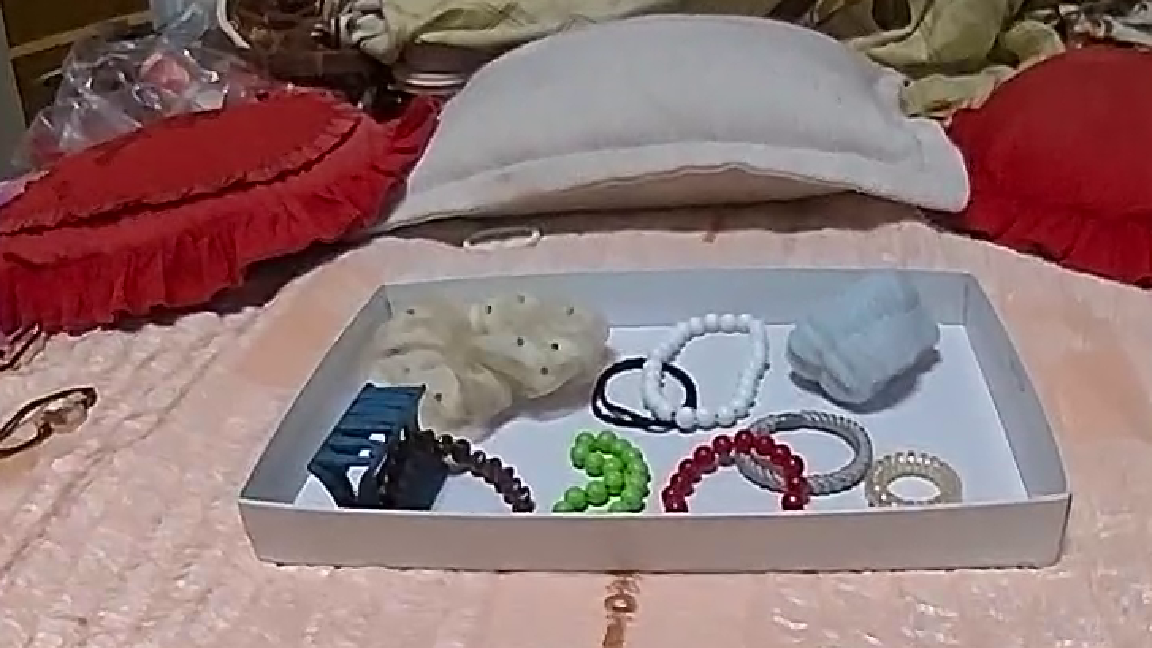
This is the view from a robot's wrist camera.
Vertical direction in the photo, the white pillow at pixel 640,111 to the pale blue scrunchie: down.
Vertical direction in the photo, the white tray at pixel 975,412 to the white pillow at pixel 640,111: up.
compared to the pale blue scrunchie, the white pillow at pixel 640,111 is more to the left in this shot.
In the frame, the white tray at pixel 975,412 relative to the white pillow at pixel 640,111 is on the right.
